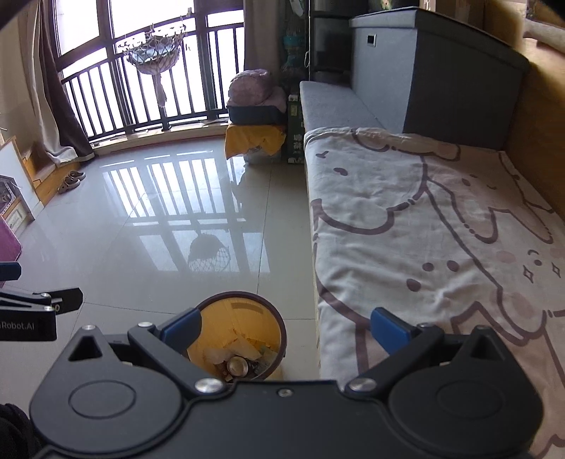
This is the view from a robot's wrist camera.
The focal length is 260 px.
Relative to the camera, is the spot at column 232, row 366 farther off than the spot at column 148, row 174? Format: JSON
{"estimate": false}

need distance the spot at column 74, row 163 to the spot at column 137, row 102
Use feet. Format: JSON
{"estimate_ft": 2.7}

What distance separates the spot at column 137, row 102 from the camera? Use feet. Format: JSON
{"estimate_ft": 5.7}

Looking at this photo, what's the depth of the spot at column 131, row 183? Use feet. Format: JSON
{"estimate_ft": 5.0}

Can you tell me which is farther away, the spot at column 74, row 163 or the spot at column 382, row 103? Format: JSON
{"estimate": "spot at column 74, row 163"}

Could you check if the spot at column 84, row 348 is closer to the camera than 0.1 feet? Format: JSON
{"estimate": false}

